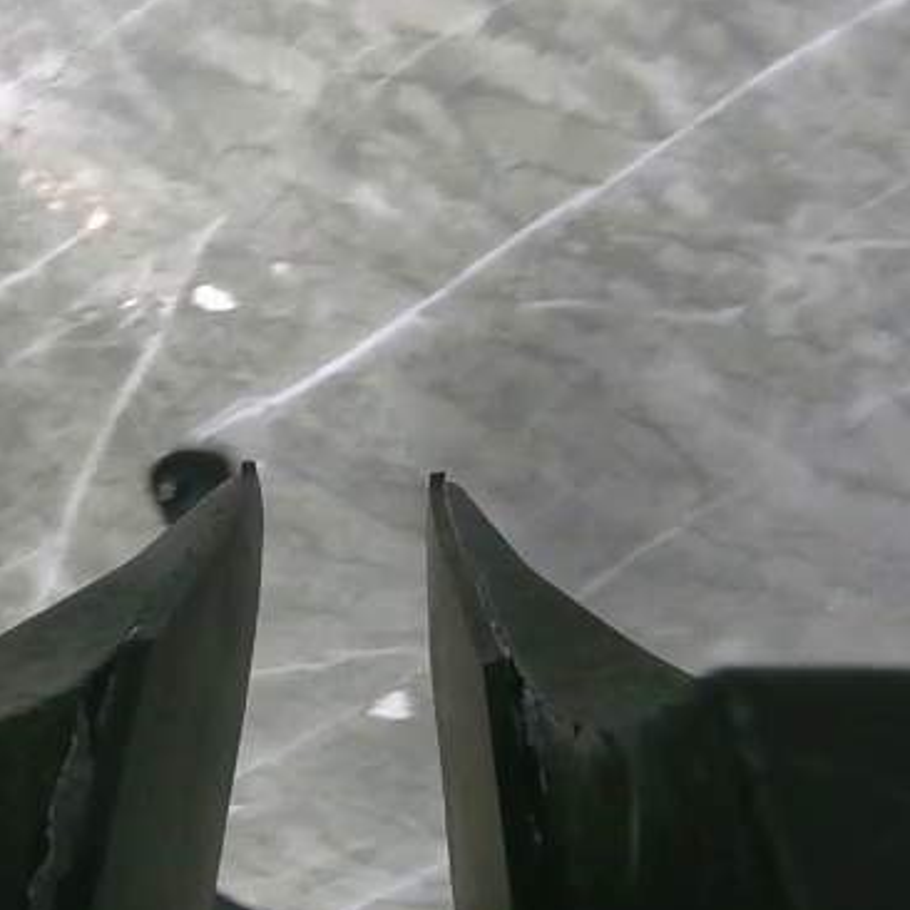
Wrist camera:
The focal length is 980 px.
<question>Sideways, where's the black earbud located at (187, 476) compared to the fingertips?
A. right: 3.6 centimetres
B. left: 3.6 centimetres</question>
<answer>B</answer>
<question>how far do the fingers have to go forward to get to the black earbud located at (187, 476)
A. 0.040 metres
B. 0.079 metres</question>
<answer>A</answer>
